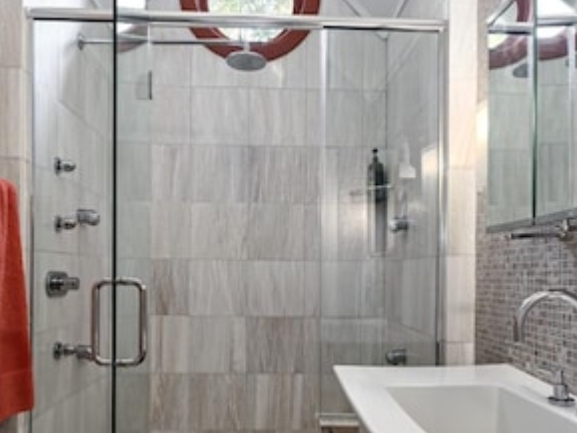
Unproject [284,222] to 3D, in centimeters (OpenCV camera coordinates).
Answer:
(-2, 4, 300)

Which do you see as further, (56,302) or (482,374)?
(56,302)

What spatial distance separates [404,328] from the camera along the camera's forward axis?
7.33ft

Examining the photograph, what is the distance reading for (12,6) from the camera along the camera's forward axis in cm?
215

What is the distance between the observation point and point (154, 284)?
3.01 meters

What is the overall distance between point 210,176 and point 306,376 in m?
1.13

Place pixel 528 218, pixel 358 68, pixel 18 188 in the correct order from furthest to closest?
pixel 358 68, pixel 18 188, pixel 528 218

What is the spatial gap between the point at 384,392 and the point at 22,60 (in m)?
1.68

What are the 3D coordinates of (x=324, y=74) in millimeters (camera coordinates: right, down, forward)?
(154, -590, 2619)

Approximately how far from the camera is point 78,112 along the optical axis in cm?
222

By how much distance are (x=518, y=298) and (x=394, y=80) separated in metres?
1.03

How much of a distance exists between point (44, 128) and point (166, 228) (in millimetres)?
948

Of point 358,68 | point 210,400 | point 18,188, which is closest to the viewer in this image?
point 18,188

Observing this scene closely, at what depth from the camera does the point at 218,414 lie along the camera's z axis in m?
2.93

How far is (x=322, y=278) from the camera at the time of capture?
2.42 meters

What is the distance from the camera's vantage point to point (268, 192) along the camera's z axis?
9.87 ft

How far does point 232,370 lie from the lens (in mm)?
2963

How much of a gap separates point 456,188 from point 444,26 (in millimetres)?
595

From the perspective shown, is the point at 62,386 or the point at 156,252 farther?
the point at 156,252

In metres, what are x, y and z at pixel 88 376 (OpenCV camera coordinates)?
(-0.71, 0.57, 2.05)

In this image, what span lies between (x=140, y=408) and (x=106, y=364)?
1.41 ft

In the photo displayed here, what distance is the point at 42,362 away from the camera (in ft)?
6.77
